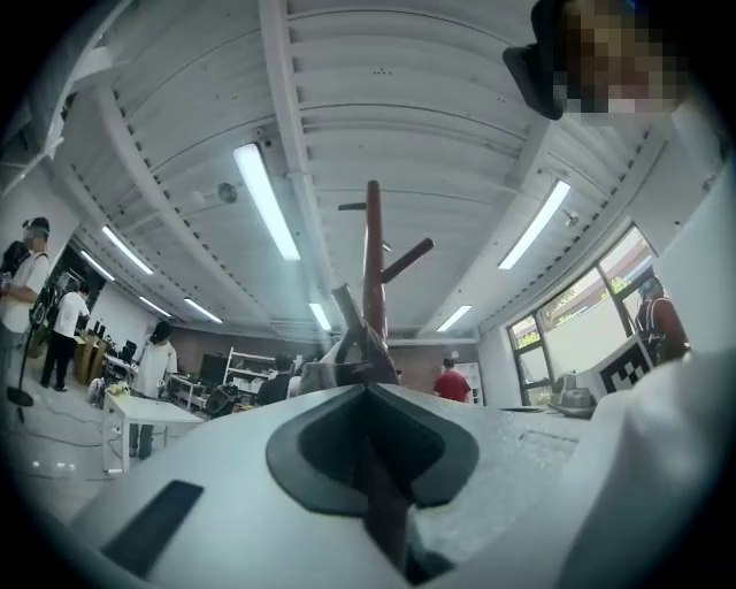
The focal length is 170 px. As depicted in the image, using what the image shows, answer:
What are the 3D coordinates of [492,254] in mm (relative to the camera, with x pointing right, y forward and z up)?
(1749, 2106, 575)

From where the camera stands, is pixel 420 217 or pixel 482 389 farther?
pixel 482 389

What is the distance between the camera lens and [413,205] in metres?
1.60

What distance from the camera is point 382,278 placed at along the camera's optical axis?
0.24 meters

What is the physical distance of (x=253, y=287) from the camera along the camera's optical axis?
288.0 centimetres

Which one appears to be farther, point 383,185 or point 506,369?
point 506,369

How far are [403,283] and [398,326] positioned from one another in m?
1.80

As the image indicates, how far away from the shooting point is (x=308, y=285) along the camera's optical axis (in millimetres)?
2858

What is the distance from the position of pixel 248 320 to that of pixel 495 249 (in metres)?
5.29

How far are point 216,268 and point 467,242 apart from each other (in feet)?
12.35

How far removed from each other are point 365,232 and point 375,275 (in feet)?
6.00

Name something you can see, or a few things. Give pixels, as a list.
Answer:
- cap (328, 372)

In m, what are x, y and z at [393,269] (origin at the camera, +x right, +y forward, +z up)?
(0.037, 0.245, 0.037)

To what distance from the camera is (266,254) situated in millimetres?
2214

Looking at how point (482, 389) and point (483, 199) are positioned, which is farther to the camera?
point (482, 389)

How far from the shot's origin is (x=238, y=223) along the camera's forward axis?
1740mm

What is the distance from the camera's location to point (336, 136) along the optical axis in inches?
42.48

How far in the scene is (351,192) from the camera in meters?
1.52
